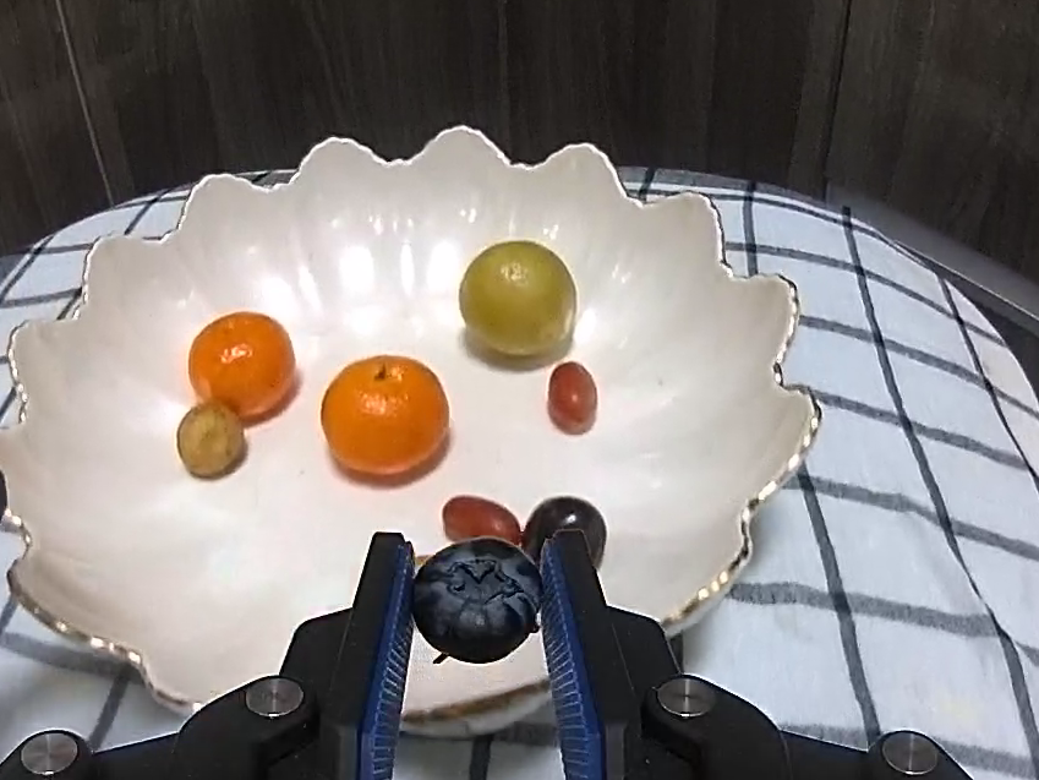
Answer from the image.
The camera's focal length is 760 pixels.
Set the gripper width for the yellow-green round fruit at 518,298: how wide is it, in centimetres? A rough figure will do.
~5 cm
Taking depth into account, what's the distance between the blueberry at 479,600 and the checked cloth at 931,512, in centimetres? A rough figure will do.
~22 cm
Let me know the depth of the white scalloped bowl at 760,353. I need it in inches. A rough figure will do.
~10 in
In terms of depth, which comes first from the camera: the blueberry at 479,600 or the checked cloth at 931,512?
the blueberry
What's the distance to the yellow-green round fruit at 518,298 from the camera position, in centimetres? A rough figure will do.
~30 cm
